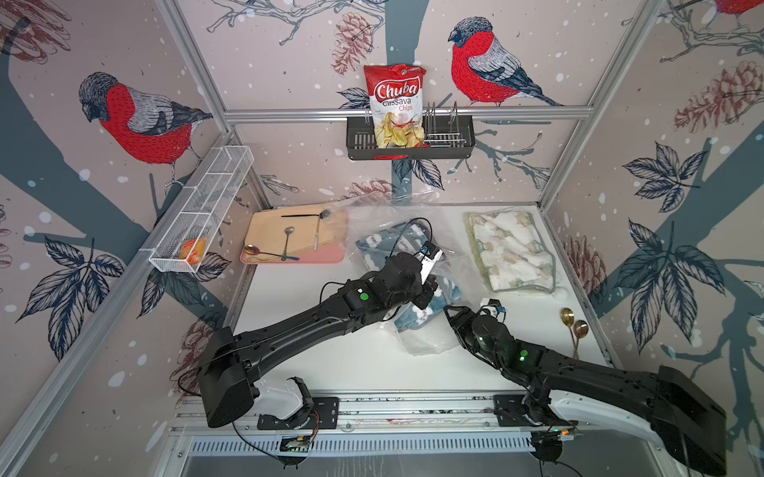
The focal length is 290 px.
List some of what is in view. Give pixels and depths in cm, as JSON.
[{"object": "beige wooden cutting board", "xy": [315, 224], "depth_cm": 117.0}, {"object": "red Chuba chips bag", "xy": [397, 100], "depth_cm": 82.9}, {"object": "pink tray", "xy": [332, 252], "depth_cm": 108.2}, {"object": "silver white-handled spoon", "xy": [315, 247], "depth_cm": 108.6}]
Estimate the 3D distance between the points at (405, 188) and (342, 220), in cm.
29.6
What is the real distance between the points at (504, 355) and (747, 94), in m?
0.689
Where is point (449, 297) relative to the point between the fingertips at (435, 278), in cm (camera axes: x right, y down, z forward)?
6.1, 7.9, 12.6
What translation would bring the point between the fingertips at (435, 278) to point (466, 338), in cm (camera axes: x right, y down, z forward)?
7.7, 14.9, -1.1
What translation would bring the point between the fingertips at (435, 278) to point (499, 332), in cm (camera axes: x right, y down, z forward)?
11.7, 9.2, -13.1
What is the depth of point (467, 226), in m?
1.127
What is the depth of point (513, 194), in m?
1.255
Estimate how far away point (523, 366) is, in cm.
60.3
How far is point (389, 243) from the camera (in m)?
0.994
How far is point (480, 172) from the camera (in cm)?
118.7
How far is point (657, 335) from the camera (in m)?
0.760
